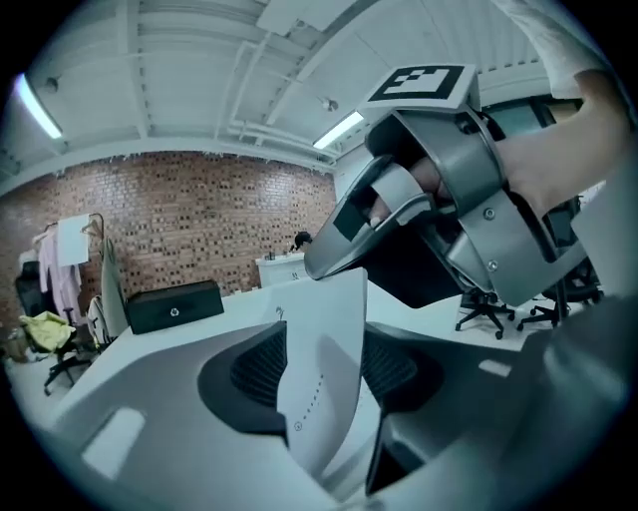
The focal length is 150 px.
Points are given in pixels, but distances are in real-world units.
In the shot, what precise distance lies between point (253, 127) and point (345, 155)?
1.888 m

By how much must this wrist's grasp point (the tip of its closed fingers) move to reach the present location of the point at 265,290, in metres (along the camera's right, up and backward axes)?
(-0.216, -0.097, -0.431)

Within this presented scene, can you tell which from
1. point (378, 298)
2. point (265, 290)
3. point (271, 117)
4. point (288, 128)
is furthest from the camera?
point (288, 128)

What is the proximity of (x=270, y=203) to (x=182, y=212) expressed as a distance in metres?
1.262

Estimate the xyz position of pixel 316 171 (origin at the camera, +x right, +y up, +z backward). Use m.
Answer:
(-0.084, 1.653, -2.881)

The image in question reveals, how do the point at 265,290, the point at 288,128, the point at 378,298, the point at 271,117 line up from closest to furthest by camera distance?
the point at 378,298
the point at 265,290
the point at 271,117
the point at 288,128

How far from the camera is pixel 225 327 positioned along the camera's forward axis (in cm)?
26.2

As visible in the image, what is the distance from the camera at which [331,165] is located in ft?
9.554

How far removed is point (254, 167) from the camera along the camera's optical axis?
6.863 feet

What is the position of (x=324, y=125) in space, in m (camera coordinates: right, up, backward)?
(0.065, 2.101, -2.070)

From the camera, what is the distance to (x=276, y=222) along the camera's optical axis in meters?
2.313

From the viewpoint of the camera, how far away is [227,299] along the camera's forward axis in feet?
1.478

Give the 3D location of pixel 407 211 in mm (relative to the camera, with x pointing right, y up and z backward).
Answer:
(64, 30, -101)

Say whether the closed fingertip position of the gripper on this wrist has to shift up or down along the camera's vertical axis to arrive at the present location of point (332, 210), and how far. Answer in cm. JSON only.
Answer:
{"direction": "up", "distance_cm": 92.0}

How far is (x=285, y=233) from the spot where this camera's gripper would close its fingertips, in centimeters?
239.8

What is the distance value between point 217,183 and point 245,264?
4.038 ft

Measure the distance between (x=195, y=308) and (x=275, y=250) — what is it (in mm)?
2043

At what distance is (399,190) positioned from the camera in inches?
4.00

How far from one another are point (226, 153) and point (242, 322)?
254.7 centimetres

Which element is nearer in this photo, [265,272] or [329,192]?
[265,272]

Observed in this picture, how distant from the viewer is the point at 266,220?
2211mm

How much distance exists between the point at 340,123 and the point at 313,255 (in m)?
2.300

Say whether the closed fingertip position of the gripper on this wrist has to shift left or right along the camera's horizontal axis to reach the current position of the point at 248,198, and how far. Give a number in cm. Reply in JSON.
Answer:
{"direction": "left", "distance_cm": 107.7}

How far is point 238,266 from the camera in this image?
1930mm

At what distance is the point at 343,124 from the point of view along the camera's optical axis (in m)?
1.655

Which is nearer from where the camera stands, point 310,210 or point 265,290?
point 265,290

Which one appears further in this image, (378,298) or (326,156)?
(326,156)
